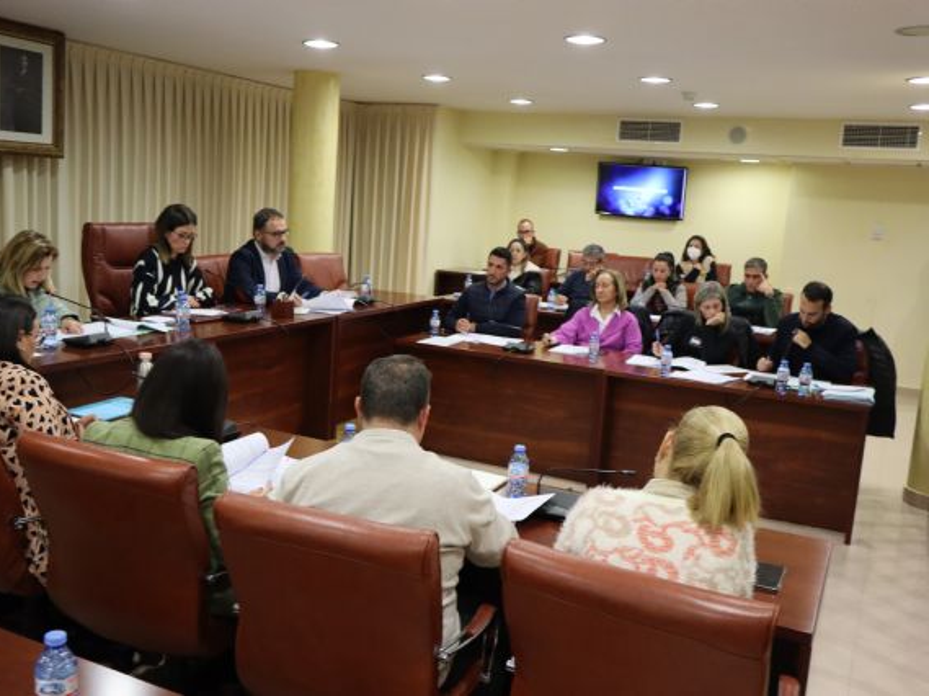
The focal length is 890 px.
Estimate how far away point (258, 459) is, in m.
2.531
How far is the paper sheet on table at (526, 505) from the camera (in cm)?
236.2
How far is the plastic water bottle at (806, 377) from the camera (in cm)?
423.8
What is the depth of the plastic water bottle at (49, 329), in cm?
361.3
